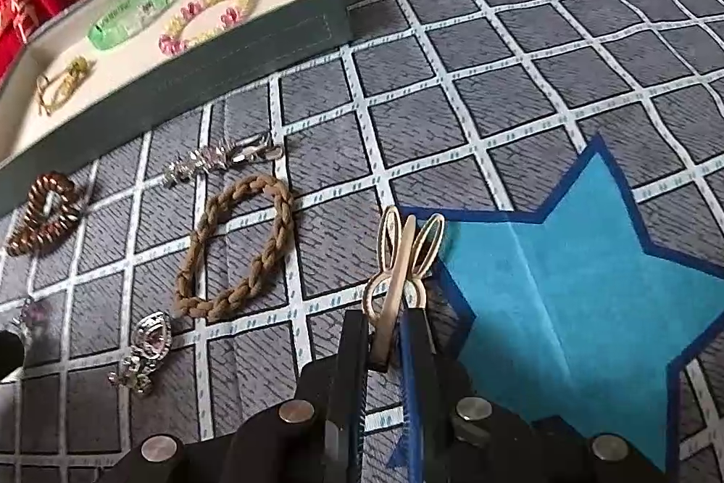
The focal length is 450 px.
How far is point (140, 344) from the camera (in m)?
0.15
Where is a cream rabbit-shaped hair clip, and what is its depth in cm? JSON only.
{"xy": [409, 252], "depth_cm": 14.3}
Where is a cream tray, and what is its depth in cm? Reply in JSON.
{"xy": [135, 88], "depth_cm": 19.6}
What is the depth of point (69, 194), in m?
0.19
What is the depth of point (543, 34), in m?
0.20
